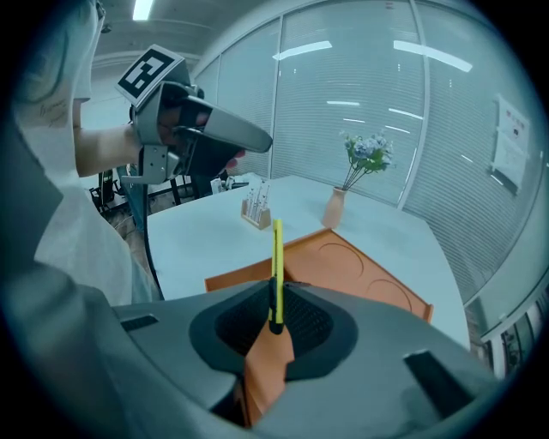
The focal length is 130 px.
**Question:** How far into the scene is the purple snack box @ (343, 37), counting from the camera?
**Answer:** No purple snack box in view, so I can't say.

